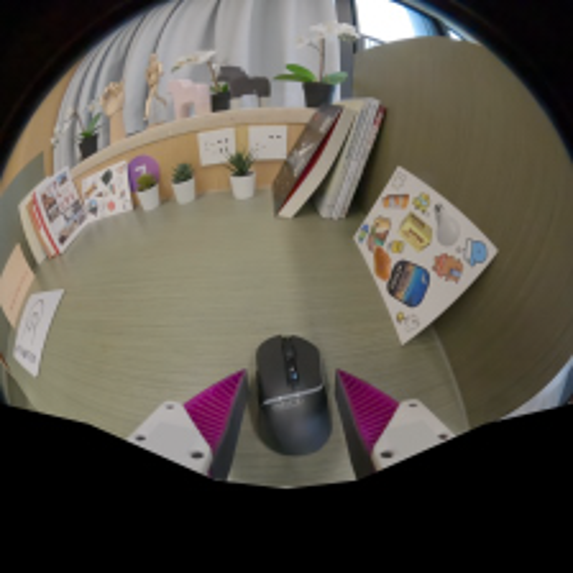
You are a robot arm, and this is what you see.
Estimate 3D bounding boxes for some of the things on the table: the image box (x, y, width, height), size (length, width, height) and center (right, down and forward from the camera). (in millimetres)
- black computer mouse: [256, 335, 77, 120]; [98, 55, 46]; [3, 88, 165] mm

